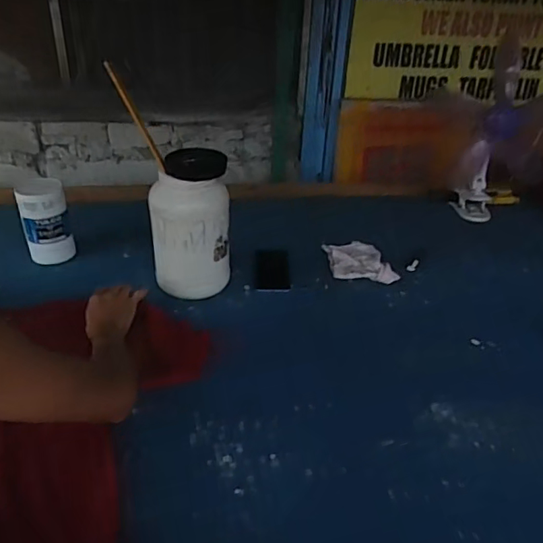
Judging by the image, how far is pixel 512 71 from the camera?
1196mm

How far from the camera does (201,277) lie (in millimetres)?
1013

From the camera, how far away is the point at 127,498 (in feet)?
2.154

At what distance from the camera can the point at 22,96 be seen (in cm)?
158.0

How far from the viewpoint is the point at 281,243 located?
121.9 centimetres

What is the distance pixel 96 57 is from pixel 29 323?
0.934m

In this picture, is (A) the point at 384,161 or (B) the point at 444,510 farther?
(A) the point at 384,161

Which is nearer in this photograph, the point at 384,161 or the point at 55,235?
the point at 55,235

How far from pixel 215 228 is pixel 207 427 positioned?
0.376m

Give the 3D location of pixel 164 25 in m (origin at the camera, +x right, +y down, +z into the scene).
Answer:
(-0.315, -0.727, 1.523)

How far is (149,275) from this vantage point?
109.6 centimetres

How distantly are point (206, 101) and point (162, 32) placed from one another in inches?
9.05

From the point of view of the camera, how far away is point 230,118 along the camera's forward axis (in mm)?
1647

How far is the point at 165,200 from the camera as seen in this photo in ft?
3.132

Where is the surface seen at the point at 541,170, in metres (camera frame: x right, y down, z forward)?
(0.741, -0.276, 1.412)

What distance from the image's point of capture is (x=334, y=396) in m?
0.834

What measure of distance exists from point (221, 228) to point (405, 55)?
951 mm

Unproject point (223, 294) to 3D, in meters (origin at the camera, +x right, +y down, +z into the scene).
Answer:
(-0.101, 0.047, 1.080)

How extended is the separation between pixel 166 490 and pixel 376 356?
0.418 meters

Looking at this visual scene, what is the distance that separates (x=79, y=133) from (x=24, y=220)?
0.594 meters

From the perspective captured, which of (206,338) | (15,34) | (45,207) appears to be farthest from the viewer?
(15,34)

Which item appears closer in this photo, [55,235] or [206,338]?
[206,338]

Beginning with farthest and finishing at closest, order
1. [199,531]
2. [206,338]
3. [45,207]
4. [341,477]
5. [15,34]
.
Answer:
[15,34], [45,207], [206,338], [341,477], [199,531]
